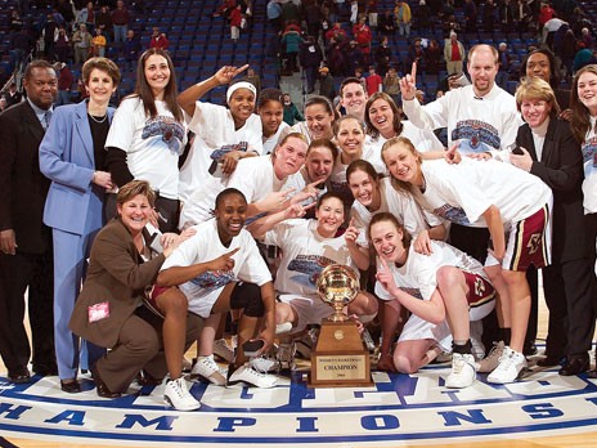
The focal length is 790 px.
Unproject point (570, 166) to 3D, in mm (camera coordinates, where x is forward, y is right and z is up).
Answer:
(4580, 1574, 331)

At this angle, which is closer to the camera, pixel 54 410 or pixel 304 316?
pixel 54 410

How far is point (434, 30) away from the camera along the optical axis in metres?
17.3

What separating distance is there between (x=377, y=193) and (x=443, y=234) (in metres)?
0.50

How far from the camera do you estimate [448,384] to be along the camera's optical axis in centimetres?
432

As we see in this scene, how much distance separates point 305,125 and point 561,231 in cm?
199

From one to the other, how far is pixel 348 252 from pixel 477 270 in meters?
0.79

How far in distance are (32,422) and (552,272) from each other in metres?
3.06

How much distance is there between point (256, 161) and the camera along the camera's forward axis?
4839mm

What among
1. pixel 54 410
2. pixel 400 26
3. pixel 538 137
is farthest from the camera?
pixel 400 26

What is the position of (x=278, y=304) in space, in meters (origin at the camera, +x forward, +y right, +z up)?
(4.90, -0.12, -0.50)

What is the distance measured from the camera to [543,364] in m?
4.74

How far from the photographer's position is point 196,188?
5058 mm

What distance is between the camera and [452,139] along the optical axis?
514 cm

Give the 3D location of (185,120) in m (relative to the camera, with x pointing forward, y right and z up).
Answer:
(5.00, -0.71, 0.65)

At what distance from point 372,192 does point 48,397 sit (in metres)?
2.15

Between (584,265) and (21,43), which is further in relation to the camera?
(21,43)

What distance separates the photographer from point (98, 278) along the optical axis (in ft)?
14.0

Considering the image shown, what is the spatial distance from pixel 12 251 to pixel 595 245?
3341 mm

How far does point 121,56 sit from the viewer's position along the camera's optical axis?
16995mm

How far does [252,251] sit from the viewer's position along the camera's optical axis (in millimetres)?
4617

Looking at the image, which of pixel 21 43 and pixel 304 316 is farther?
pixel 21 43

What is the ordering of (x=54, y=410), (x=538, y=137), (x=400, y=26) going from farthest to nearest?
(x=400, y=26), (x=538, y=137), (x=54, y=410)
